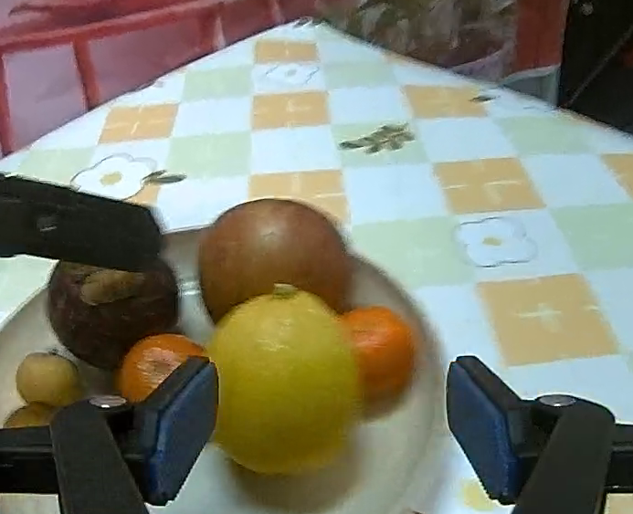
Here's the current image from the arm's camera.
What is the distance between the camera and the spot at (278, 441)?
The spot at (278, 441) sits about 21.6 cm away.
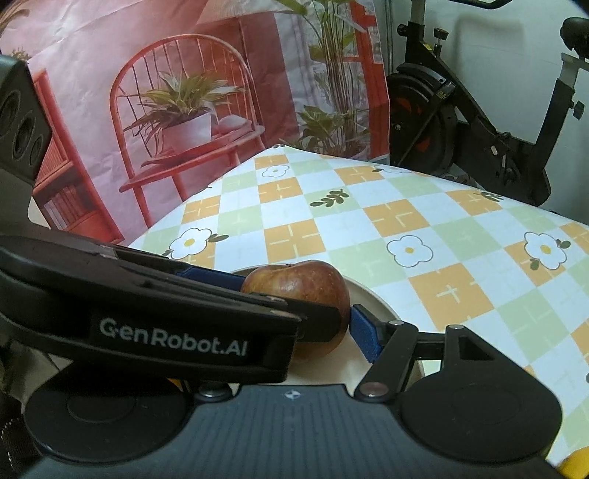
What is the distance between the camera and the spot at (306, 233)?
The spot at (306, 233) sits about 27.8 cm away.
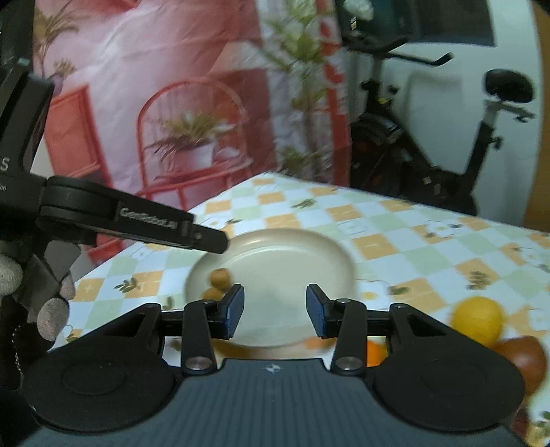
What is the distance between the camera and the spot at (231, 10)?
The spot at (231, 10) sits about 69.3 cm away.
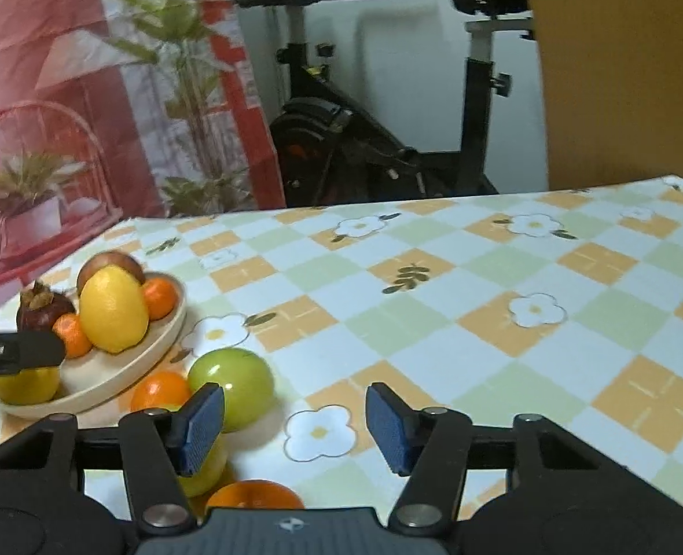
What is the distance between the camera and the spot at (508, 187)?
The spot at (508, 187) sits about 123.6 cm away.
